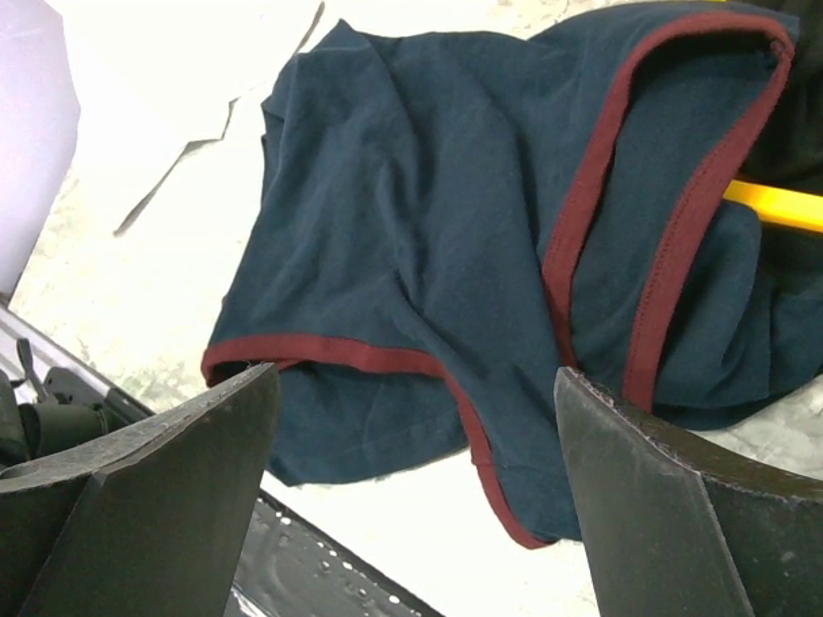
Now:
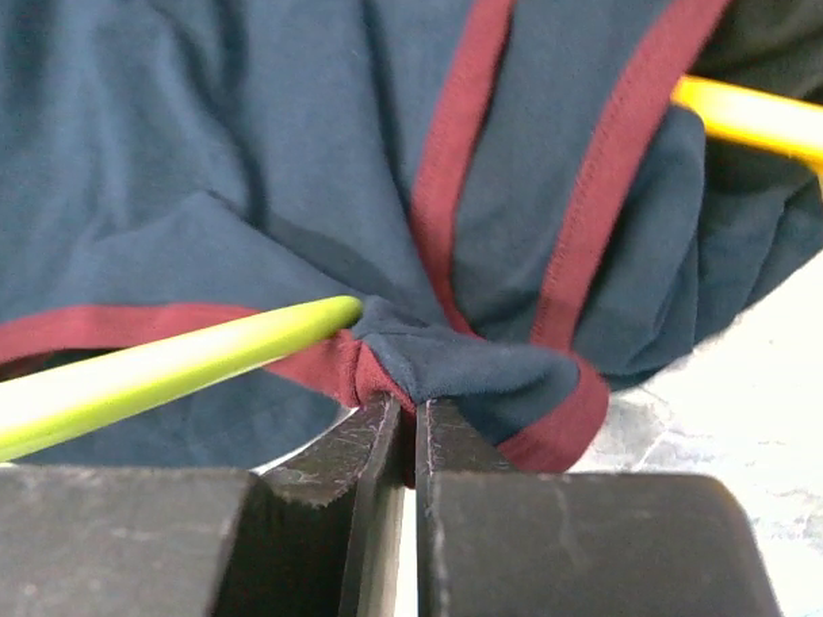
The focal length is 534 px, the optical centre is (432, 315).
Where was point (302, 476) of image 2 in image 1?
on the gripper
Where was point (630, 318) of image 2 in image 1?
[703, 358]
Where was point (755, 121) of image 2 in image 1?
[800, 213]
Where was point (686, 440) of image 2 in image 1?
hidden
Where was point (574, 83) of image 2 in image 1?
[655, 188]
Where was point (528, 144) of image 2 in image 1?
[624, 229]
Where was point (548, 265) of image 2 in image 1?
[637, 314]
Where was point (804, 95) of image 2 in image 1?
out of view
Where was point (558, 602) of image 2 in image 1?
on the gripper
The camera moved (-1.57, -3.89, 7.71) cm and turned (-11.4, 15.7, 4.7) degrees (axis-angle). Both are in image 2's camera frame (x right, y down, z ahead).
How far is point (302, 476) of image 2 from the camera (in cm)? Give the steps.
In image 1: it moves with the camera, so can't triangulate
Depth ≈ 7.2 cm
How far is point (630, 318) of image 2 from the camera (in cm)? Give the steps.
In image 1: (703, 358)
Lens distortion: small
Corrected for the turn = (703, 358) rotated by (11.4, -15.7, -4.7) degrees = (537, 237)
Parallax in x = 537 - 630 = -93 px
Pixels from centre = 537 - 432 = 105 px
Depth = (focal length * move right - pixels from centre * move ahead) / parallax = (534 * (-1.57) - 105 * 7.71) / (-93) = (-838.38 - 809.55) / (-93) = -1647.93 / (-93) = 17.7 cm
